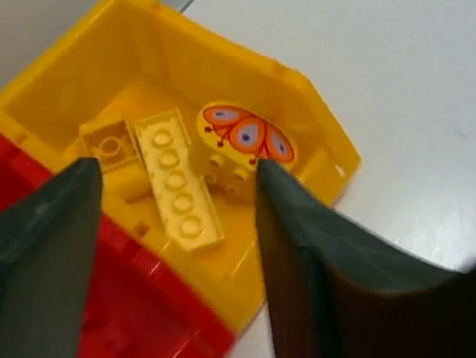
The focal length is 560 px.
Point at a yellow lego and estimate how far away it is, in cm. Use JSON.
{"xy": [190, 222], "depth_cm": 33.3}
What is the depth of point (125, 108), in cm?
39.4
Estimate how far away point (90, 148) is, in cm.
36.5
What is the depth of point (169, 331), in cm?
28.5
